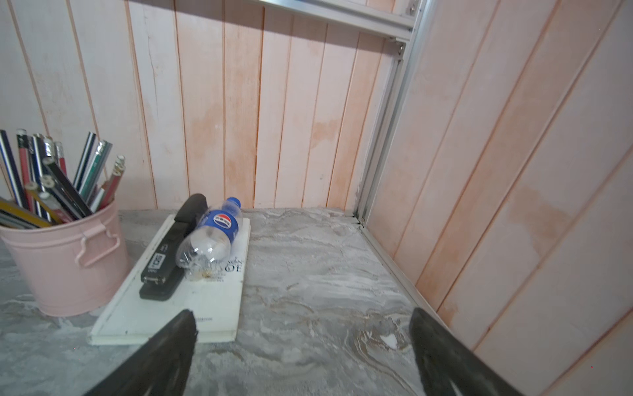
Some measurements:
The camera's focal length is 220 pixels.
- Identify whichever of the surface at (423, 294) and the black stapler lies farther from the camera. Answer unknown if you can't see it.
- The surface at (423, 294)
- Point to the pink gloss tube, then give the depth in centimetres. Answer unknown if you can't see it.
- unknown
